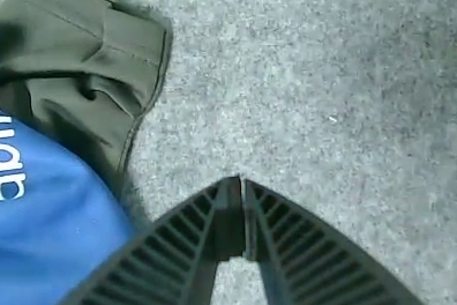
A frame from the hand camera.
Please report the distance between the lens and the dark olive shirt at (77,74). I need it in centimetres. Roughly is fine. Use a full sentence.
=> The dark olive shirt at (77,74) appears at a camera distance of 22 centimetres.
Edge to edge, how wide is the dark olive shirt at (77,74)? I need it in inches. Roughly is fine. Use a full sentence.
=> The dark olive shirt at (77,74) is approximately 3 inches in width.
